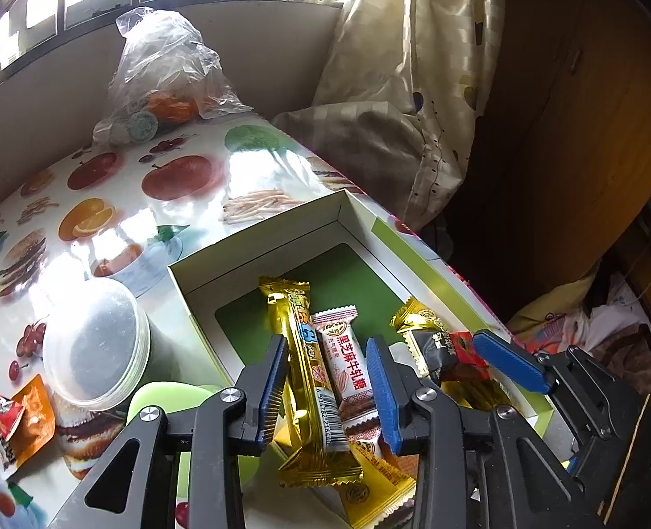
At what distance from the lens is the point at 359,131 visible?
49.3 cm

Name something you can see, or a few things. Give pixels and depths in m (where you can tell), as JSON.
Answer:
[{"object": "orange-yellow flat snack packet", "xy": [376, 487], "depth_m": 0.097}, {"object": "crumpled clear plastic bag", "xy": [167, 72]}, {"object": "black-and-red wrapped snack", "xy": [450, 351], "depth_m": 0.145}, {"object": "small orange sachet", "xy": [35, 411]}, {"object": "round clear plastic lid", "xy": [95, 348]}, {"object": "long gold foil snack bar", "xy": [303, 357], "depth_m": 0.132}]

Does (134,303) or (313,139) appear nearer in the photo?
(134,303)

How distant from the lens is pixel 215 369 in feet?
0.503

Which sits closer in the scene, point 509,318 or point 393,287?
point 393,287

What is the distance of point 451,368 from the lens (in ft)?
0.459

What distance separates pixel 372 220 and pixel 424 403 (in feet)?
0.512

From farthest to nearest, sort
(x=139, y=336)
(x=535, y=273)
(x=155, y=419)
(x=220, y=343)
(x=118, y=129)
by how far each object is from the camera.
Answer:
1. (x=535, y=273)
2. (x=118, y=129)
3. (x=220, y=343)
4. (x=139, y=336)
5. (x=155, y=419)

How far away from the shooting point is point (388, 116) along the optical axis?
0.483 meters

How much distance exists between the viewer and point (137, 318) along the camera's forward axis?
105mm

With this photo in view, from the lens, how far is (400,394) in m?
0.078

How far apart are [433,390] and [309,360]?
0.069m

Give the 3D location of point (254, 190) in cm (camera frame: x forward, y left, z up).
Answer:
(25.8, 7.0, 7.3)

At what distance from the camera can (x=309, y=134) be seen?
20.53 inches

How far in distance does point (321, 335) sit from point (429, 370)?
67 millimetres

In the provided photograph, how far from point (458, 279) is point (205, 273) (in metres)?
0.213

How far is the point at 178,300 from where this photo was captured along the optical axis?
0.177 metres

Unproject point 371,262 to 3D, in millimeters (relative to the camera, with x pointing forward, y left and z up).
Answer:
(220, -37, 2)
